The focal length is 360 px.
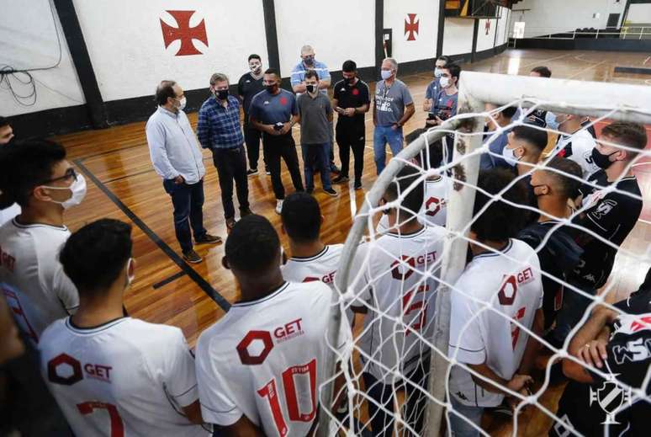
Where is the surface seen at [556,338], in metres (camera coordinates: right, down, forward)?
(1.37, 0.71, 2.11)

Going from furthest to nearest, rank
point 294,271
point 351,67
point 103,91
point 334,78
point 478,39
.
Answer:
point 478,39 > point 334,78 > point 103,91 > point 351,67 > point 294,271

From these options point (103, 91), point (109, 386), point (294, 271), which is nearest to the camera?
point (109, 386)

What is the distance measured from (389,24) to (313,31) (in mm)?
3591

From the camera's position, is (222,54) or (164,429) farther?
(222,54)

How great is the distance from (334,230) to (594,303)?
121 inches

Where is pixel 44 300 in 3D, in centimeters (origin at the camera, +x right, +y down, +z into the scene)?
(-114, 33, 144)

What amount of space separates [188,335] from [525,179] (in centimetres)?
237

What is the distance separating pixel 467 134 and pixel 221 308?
239 cm

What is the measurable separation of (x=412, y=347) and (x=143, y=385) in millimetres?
1041

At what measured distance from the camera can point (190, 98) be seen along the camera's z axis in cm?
872

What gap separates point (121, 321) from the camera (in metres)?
1.05

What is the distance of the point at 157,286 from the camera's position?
3.08 m

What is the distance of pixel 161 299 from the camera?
2.93 meters

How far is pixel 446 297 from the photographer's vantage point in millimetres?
1105

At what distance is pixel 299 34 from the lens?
1024 centimetres

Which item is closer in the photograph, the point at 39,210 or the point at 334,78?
the point at 39,210

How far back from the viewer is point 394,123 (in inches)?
166

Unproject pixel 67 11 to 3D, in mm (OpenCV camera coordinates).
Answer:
(-4813, -3863, 6637)

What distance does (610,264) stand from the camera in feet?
6.95

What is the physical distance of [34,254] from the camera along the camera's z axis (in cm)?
141

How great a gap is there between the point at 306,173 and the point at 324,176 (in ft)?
0.77

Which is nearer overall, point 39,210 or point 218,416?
point 218,416
